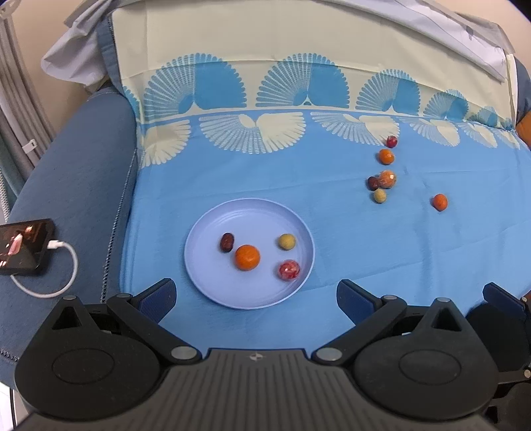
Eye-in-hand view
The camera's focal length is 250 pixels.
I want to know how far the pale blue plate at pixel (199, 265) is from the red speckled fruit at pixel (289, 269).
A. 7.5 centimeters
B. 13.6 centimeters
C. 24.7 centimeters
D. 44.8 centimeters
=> B
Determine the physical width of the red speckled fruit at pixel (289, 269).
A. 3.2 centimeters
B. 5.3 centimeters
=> A
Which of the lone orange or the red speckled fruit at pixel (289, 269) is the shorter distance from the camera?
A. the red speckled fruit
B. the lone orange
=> A
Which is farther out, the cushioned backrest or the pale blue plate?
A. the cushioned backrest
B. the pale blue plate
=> A
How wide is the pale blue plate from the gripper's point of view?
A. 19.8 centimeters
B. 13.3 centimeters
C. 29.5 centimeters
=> A
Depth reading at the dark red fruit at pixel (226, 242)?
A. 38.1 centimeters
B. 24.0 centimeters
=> A
